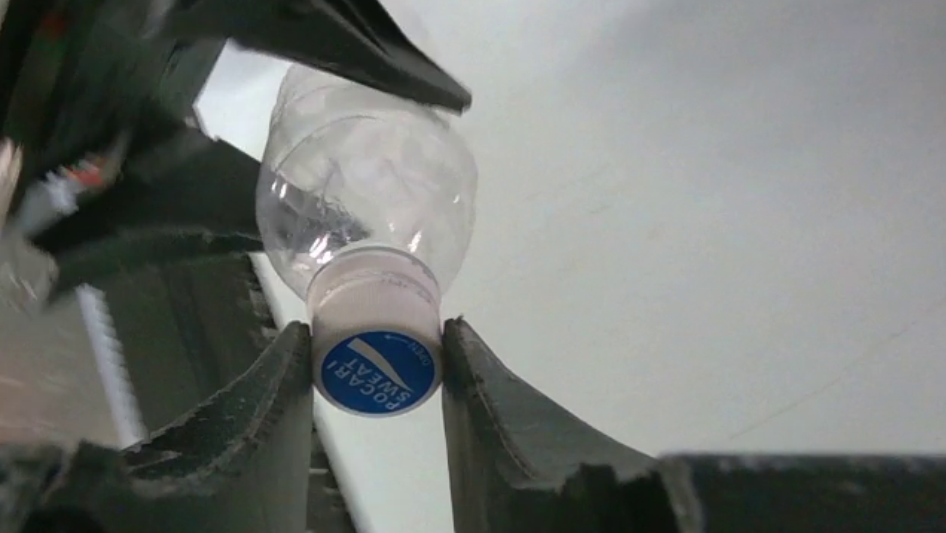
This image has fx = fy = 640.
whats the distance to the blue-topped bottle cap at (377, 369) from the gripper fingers 1.7 cm
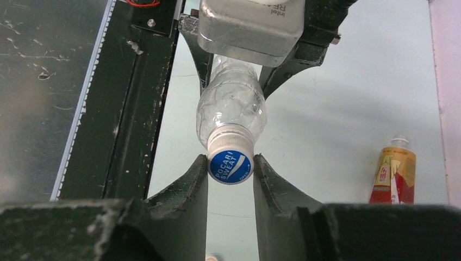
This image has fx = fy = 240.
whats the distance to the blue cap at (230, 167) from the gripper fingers 1.3 cm
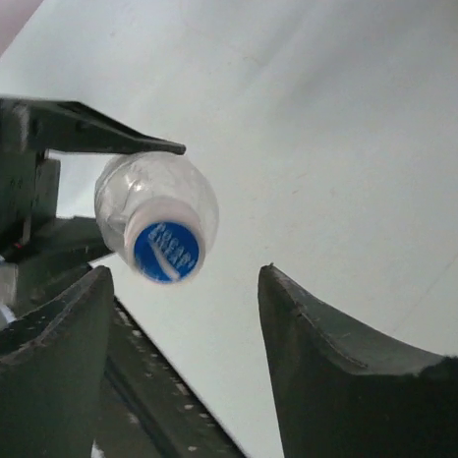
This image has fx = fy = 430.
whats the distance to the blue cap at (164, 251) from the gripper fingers 1.2 cm
